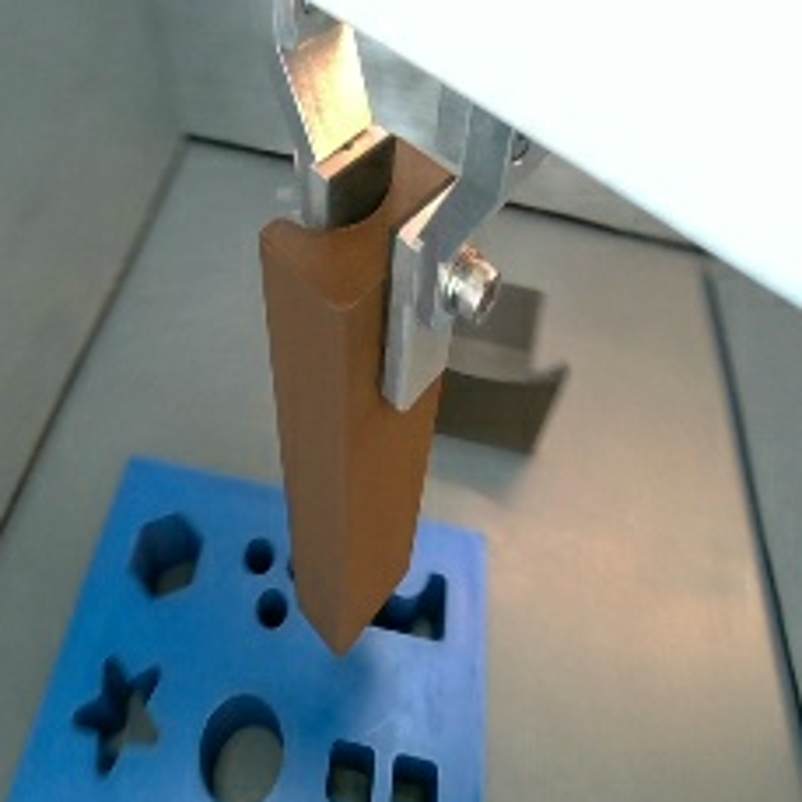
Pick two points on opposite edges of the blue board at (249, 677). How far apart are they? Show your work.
Physical size ~ 23.3 cm
Edge pixels: (54, 677), (485, 677)
Size in pixels = 485 - 54 = 431 px
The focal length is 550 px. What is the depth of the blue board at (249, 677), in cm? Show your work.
Distance = focal length * physical size / size in pixels = 550 * 23.3 / 431 = 29.7 cm
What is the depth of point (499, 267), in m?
0.523
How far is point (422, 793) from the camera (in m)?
0.310
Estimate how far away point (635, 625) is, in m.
0.373
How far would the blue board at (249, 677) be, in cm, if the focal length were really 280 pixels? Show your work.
Distance = focal length * physical size / size in pixels = 280 * 23.3 / 431 = 15.1 cm
